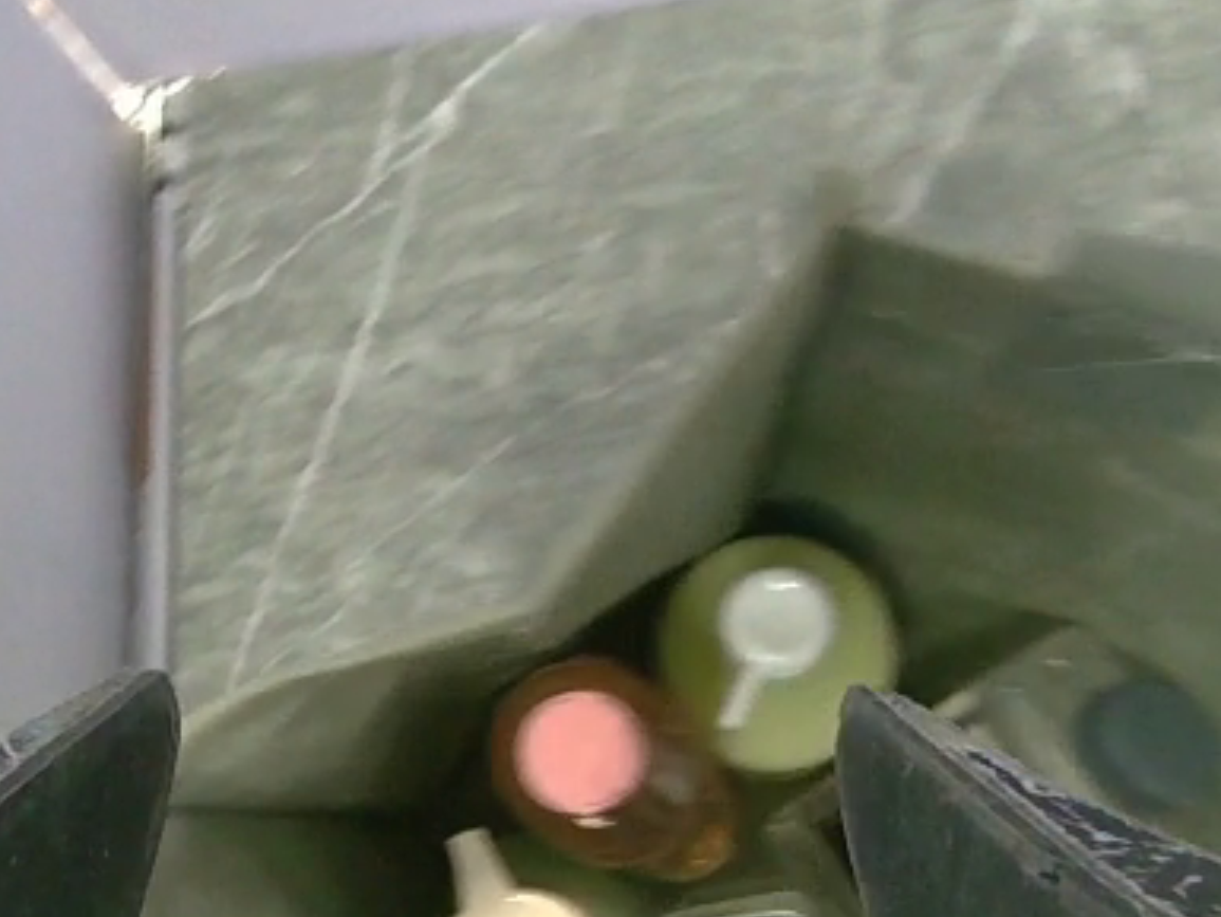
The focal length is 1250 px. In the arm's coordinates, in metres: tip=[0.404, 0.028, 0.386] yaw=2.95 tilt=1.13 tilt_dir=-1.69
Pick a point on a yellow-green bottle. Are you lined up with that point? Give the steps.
Yellow-green bottle: at (775, 626)
Spot straight below the gripper: (643, 802)
Error right in the image ≈ 0.037 m
Error up in the image ≈ 0.049 m
Image right, in the arm's axes = (cos(yaw), sin(yaw)) = (cos(2.95), sin(2.95)) = (-0.982, 0.190)
Image up, in the arm's axes = (-sin(yaw), cos(yaw)) = (-0.190, -0.982)
Move = error right × image right + error up × image up = 0.037 × (-0.982, 0.190) + 0.049 × (-0.190, -0.982) = (-0.046, -0.041) m
Target = tip + move = (0.404, 0.028) + (-0.046, -0.041) = (0.358, -0.013) m
Distance to move = √((-0.046)² + (-0.041)²) = 0.062 m
Lined up (within 0.02 m)? 0.062 ≥ 0.02, so no
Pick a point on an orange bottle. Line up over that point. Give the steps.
Orange bottle: at (604, 769)
Spot straight below the gripper: (643, 802)
Error right in the image ≈ -0.007 m
Error up in the image ≈ 0.007 m
Image right, in the arm's axes = (cos(yaw), sin(yaw)) = (cos(2.95), sin(2.95)) = (-0.982, 0.190)
Image up, in the arm's axes = (-sin(yaw), cos(yaw)) = (-0.190, -0.982)
Move = error right × image right + error up × image up = -0.007 × (-0.982, 0.190) + 0.007 × (-0.190, -0.982) = (0.006, -0.008) m
Target = tip + move = (0.404, 0.028) + (0.006, -0.008) = (0.410, 0.020) m
Distance to move = √(0.006² + (-0.008)²) = 0.010 m
Already lined up (within 0.02 m)? 0.010 < 0.02, so yes
